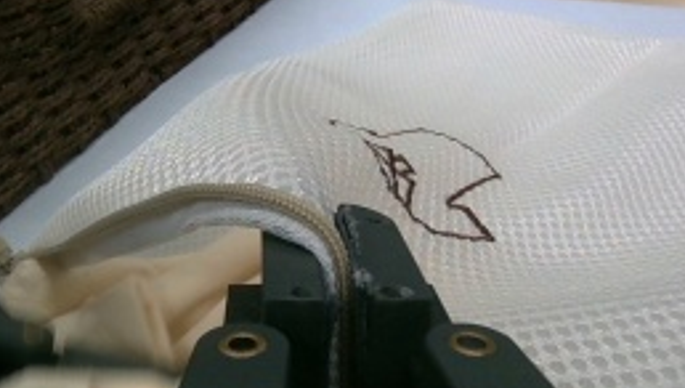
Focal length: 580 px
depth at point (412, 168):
24.7cm
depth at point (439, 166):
25.1cm
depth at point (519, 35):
32.9cm
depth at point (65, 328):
12.2cm
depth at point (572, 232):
22.2cm
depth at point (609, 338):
17.8cm
